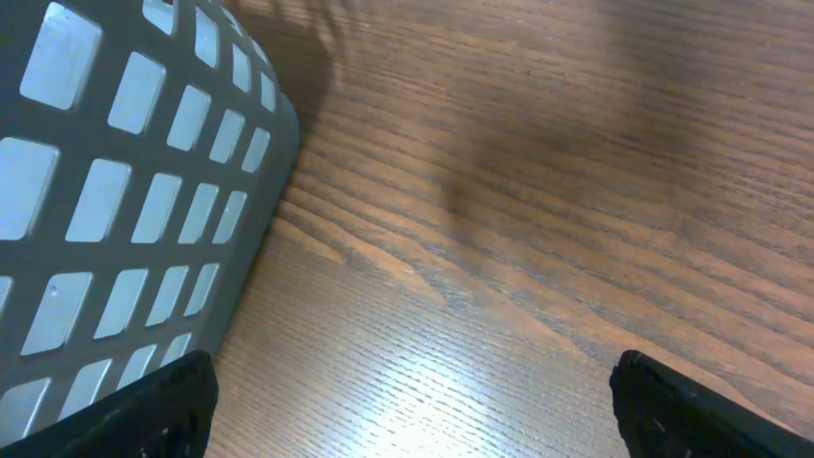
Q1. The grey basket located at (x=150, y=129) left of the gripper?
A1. Yes

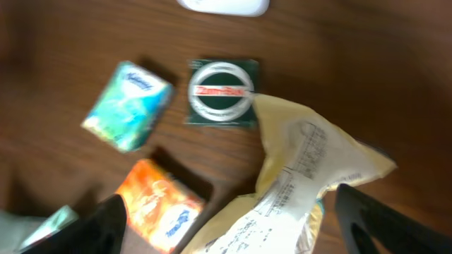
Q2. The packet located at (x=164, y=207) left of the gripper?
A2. Yes

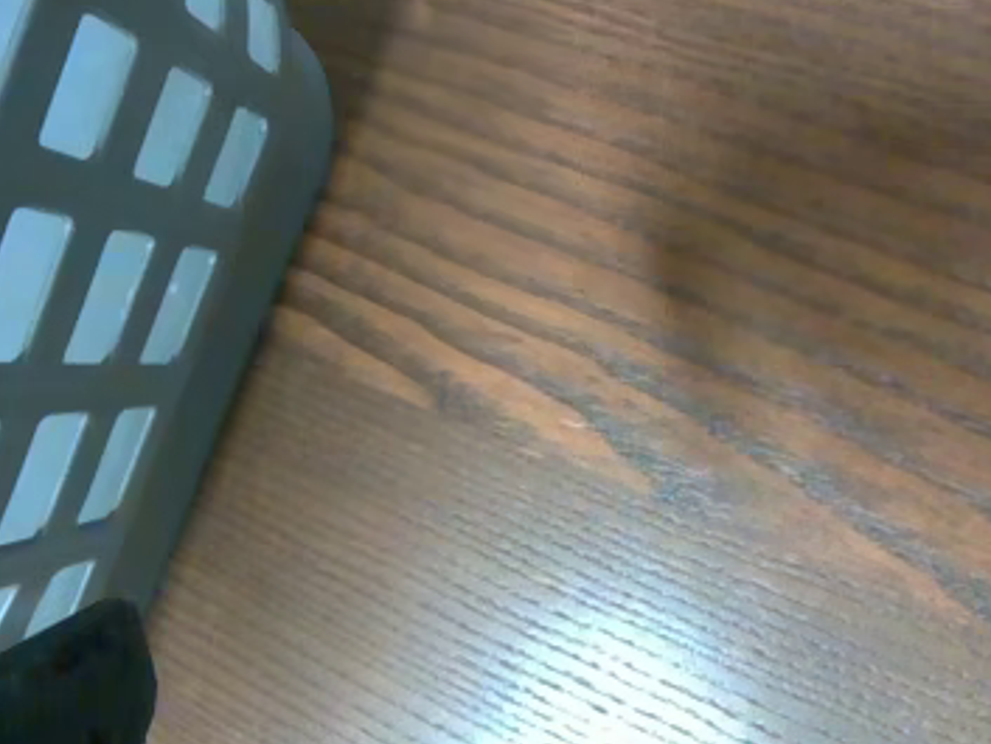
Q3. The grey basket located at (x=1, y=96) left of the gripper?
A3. Yes

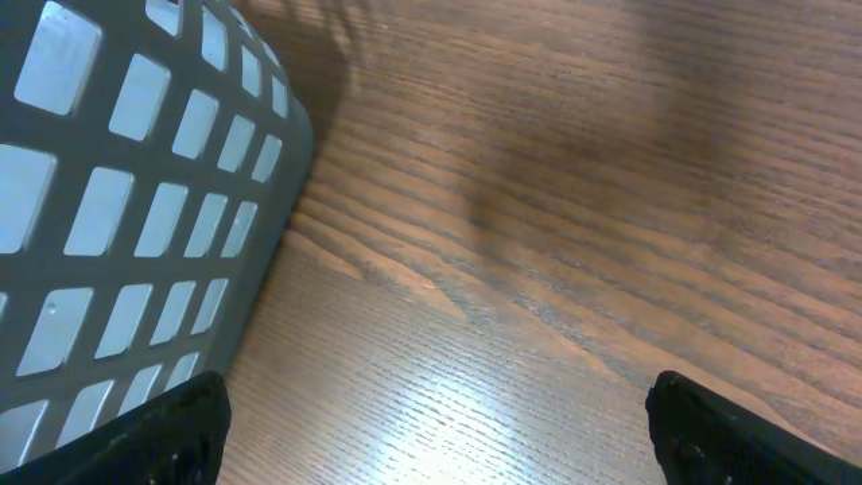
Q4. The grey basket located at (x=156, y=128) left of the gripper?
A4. Yes

